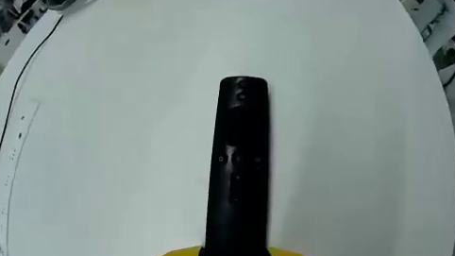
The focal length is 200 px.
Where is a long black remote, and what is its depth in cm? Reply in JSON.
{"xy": [233, 253], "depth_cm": 10.3}
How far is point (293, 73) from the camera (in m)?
0.17
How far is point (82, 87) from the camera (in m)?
0.18
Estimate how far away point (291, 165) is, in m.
0.14
